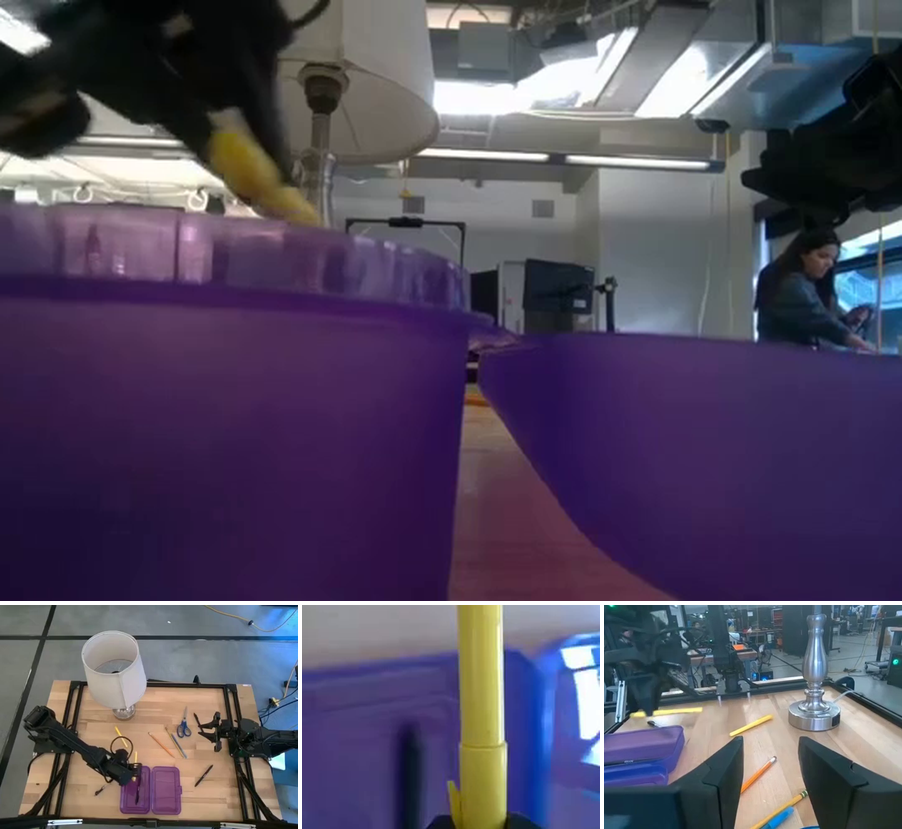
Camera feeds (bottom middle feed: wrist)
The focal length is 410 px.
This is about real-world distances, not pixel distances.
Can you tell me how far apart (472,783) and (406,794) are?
4.73 inches

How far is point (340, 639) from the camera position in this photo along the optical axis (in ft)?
0.593

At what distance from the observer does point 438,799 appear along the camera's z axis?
0.724 feet

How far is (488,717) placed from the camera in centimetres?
9.3

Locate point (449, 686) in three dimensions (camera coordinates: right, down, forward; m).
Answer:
(-0.001, -0.015, 0.212)

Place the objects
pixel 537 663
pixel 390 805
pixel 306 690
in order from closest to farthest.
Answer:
pixel 306 690 → pixel 390 805 → pixel 537 663

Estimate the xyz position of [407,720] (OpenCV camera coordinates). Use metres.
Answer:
(-0.022, 0.002, 0.202)

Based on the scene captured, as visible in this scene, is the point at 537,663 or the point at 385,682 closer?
the point at 385,682

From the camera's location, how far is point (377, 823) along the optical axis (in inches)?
7.96

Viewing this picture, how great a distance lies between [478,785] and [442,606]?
0.131 m

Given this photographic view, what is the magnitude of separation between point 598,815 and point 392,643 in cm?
20.8

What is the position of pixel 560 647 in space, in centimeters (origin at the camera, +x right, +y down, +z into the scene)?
(6.4, -4.0, 25.3)

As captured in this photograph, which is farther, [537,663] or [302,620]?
[537,663]

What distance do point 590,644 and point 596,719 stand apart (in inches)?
2.02

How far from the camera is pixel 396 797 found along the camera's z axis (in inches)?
8.10

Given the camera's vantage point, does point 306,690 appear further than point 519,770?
No

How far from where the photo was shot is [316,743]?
0.580 feet

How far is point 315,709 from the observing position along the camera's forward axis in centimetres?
17.3

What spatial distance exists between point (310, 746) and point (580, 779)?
0.626 feet

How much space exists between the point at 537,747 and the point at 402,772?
80mm

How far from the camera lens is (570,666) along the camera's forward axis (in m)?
0.261

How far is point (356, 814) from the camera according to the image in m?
0.195

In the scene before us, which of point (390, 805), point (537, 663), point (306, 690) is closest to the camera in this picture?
point (306, 690)
